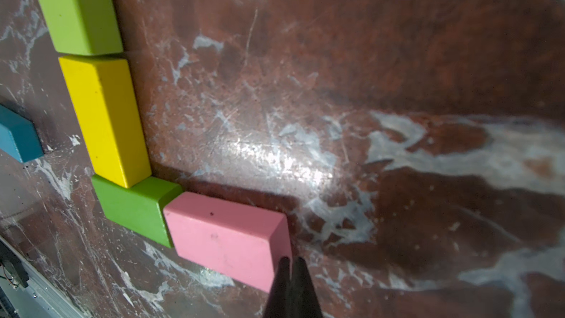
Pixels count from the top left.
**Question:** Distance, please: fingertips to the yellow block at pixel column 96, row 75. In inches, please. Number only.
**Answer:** 4.4

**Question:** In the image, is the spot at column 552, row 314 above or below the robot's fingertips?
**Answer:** below

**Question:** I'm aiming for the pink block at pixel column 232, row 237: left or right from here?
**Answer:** left

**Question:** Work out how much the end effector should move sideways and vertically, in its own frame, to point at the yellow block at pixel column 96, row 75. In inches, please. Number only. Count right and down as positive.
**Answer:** (-3.3, -2.4)

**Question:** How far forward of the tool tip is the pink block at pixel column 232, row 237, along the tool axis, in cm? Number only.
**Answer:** 0.8

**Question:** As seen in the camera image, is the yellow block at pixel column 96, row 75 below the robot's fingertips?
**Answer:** no

